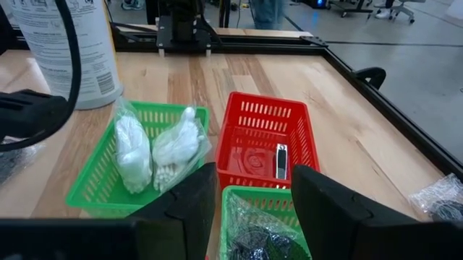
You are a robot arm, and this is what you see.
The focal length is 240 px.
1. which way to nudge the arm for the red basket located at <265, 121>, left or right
right
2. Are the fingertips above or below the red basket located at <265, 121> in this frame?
below
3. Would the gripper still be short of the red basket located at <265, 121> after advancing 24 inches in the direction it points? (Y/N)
N
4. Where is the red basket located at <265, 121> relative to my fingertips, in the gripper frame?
right by 1.7 inches, down by 2.4 inches and forward by 9.9 inches
